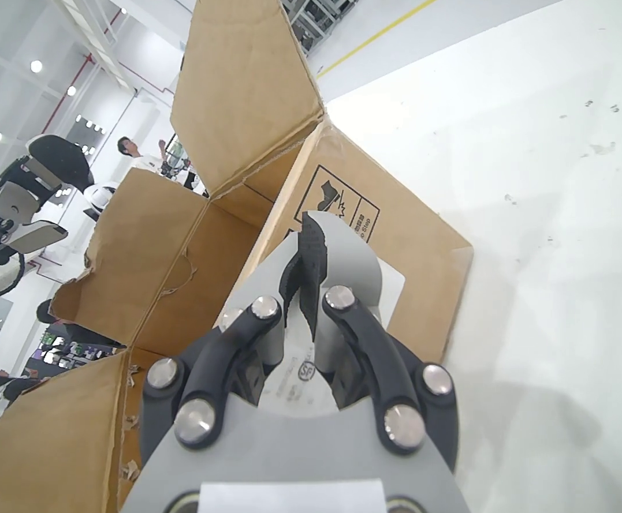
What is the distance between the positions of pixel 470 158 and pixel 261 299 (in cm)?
26.2

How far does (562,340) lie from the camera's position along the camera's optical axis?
0.154 meters

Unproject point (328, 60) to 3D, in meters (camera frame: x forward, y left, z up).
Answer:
(3.439, -0.213, 2.600)

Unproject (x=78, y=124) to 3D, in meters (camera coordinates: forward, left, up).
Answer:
(5.538, 5.127, 2.874)

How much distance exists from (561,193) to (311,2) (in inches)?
217.64

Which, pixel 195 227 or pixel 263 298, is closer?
pixel 263 298

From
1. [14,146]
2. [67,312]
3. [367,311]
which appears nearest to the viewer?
[367,311]

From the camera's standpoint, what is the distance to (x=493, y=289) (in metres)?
0.197

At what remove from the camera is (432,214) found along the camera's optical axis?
0.624 feet

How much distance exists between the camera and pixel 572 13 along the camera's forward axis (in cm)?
22.0

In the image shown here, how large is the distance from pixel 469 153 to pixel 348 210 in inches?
7.42

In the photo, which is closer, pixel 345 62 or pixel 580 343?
pixel 580 343

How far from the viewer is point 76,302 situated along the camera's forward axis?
0.278 m

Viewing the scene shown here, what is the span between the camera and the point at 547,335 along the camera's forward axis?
0.161 m

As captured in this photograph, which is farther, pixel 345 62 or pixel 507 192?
pixel 345 62

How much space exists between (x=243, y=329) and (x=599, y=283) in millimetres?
195

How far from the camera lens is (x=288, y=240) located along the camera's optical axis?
0.395 feet

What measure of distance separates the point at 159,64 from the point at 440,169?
7564 mm

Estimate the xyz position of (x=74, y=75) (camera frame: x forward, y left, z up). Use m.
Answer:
(5.398, 5.241, 3.977)

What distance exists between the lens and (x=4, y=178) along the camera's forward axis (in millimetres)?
240

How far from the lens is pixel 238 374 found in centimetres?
7.6

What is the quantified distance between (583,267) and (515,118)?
153mm

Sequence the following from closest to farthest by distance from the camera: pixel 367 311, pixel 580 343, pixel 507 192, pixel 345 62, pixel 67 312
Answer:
pixel 367 311 < pixel 580 343 < pixel 507 192 < pixel 67 312 < pixel 345 62
